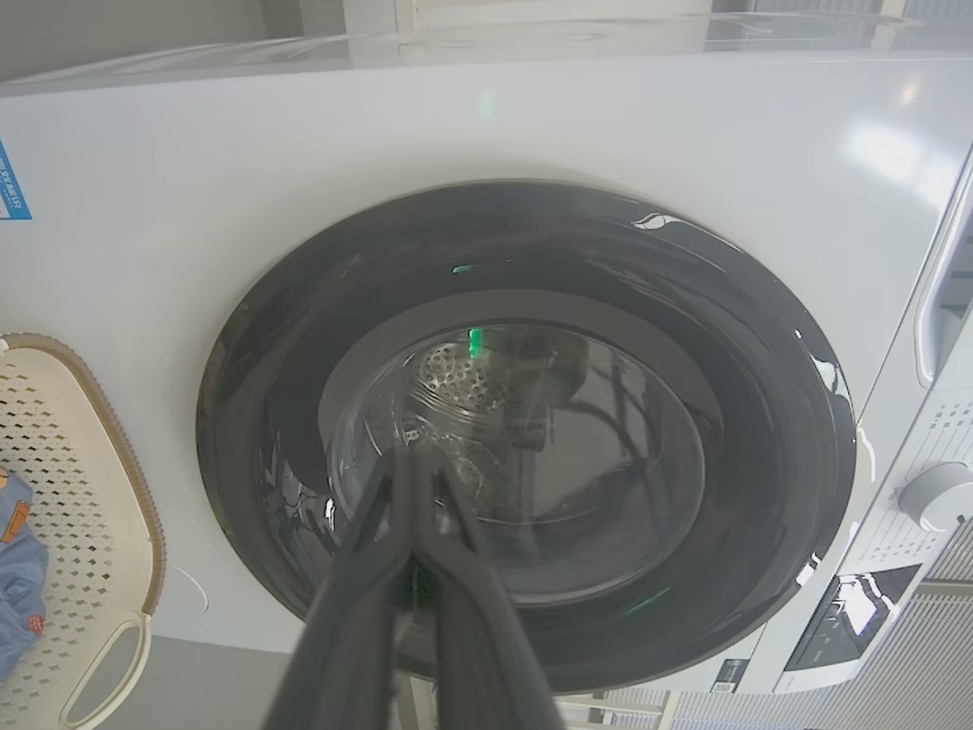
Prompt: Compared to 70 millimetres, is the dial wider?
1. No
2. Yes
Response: 1

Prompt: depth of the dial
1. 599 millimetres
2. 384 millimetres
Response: 2

